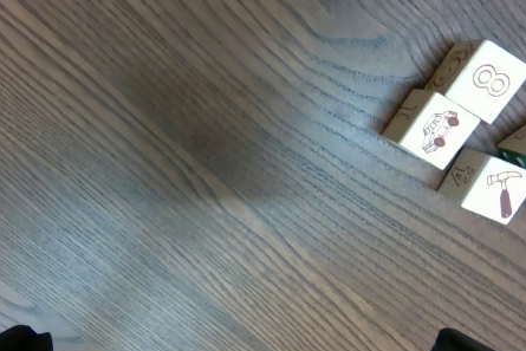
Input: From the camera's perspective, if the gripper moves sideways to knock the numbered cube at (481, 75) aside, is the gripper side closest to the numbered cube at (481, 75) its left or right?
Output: right
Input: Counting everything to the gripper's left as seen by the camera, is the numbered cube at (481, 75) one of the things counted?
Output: no
